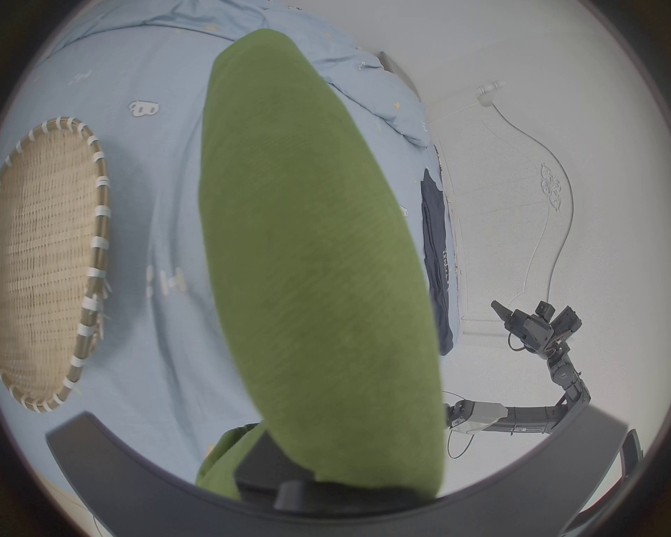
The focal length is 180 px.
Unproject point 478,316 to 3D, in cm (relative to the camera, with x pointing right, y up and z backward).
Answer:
(73.5, -24.2, -76.1)

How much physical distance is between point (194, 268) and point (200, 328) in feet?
0.230

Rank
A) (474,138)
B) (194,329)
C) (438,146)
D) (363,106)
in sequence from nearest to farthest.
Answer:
(194,329)
(363,106)
(474,138)
(438,146)

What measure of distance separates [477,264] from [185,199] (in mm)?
1087

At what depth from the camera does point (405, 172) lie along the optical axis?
551 mm

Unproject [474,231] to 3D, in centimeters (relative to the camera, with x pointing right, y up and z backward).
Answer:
(71.4, 19.0, -78.2)

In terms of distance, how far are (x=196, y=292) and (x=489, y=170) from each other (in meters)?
1.201

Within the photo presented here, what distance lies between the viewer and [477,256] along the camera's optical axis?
30.45 inches

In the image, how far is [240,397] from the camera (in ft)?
0.622

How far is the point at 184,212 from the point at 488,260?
3.577 feet

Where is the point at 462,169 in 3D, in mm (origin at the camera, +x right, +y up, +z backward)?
(702, 549, -794)

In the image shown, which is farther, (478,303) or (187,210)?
(478,303)

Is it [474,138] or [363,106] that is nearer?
[363,106]

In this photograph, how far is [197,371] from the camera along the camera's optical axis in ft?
0.535

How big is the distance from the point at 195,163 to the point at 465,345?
121.5 centimetres

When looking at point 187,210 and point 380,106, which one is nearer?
point 187,210

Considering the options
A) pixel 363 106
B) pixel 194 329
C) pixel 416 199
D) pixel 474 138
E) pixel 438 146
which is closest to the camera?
pixel 194 329

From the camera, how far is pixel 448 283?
27.60 inches

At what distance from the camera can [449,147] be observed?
83.0 centimetres

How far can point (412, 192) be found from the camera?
55.9cm

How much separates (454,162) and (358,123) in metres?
0.766

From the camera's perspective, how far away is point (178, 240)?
0.542 ft

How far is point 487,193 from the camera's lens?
0.708 m
